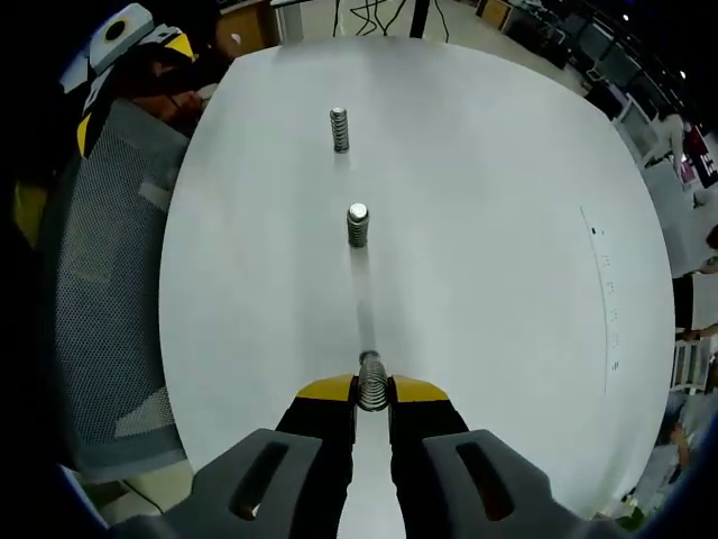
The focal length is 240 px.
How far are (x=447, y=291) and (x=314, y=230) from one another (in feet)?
0.437

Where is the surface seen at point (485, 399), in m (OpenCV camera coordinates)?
(0.112, 0.122, 0.186)

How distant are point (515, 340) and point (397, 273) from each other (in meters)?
0.140

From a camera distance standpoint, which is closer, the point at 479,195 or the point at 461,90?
the point at 479,195

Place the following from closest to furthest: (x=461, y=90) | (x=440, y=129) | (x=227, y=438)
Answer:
(x=227, y=438), (x=440, y=129), (x=461, y=90)

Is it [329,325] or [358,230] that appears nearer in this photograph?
[358,230]

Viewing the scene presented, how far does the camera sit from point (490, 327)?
201mm

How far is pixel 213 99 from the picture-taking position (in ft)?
0.841

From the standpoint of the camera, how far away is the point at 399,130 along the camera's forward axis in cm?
24.4

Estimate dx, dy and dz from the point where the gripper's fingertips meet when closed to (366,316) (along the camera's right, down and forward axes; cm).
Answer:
(-0.6, -2.5, 7.3)

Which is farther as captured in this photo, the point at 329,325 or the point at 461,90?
the point at 461,90

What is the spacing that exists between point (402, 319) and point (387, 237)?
0.245 feet

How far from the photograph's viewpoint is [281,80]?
0.265 m

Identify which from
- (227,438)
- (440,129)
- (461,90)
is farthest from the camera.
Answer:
(461,90)

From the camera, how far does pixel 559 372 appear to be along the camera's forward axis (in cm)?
19.3

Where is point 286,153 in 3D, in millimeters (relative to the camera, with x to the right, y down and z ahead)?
(-93, -135, 231)

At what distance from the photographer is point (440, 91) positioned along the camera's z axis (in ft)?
0.887

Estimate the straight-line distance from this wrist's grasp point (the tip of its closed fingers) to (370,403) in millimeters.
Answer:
24

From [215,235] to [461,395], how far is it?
28.9 centimetres

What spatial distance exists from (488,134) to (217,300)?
1.261ft

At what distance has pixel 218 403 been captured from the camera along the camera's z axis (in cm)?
17.2

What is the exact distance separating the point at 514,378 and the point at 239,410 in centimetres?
27.3

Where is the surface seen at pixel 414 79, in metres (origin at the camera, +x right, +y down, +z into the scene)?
(0.071, -0.304, 0.275)

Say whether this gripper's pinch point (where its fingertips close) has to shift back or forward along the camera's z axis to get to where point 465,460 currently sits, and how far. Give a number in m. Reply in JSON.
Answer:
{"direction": "back", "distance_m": 0.081}

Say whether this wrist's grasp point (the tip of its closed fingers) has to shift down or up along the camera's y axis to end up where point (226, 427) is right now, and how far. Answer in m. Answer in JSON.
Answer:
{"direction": "down", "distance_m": 0.092}

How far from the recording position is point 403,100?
0.259 metres

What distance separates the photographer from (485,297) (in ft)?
0.681
